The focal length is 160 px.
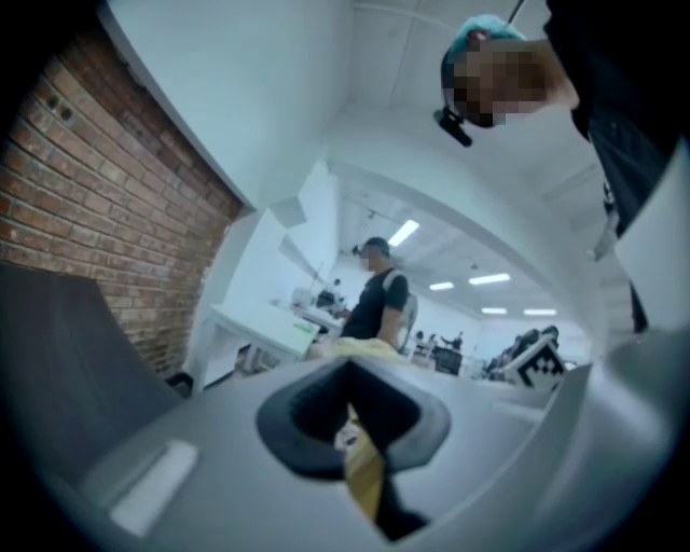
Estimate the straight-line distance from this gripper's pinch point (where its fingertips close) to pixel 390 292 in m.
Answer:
0.837

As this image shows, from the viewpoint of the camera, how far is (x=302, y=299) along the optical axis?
2.187m

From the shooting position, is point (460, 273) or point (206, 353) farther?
point (460, 273)

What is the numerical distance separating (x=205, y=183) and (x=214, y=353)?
40.63 inches

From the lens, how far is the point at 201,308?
846 millimetres

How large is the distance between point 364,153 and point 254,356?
2.126 metres

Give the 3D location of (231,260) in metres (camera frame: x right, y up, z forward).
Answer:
(-0.722, 0.103, 0.901)

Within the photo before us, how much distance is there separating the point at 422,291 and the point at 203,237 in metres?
5.587

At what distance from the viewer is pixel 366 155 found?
1164 millimetres

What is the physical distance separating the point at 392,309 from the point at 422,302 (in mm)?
4873

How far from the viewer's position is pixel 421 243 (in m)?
3.704

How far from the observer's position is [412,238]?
3.672m

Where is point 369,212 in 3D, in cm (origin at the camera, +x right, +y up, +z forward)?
(51.4, 137.9, 334.9)

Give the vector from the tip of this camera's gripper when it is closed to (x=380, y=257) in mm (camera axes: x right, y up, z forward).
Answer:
(230, 187, 985)

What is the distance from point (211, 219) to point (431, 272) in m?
5.482

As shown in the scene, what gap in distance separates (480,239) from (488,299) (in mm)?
4396

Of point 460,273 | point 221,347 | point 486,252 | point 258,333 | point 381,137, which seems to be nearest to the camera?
point 258,333

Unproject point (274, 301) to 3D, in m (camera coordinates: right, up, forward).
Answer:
(-0.973, -0.340, 2.104)

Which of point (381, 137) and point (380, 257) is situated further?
point (381, 137)

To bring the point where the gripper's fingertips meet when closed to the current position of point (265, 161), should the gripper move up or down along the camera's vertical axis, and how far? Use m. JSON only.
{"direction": "up", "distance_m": 0.747}

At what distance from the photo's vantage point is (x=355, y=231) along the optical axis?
4541mm

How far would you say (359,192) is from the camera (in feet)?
9.263

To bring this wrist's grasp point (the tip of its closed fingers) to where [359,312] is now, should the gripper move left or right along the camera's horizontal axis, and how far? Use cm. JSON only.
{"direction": "right", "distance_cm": 8.0}

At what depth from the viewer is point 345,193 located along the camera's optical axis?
3.012 meters

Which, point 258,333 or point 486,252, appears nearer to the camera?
point 258,333

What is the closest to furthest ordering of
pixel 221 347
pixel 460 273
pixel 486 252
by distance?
pixel 221 347
pixel 486 252
pixel 460 273

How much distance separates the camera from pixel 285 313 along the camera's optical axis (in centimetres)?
145.1
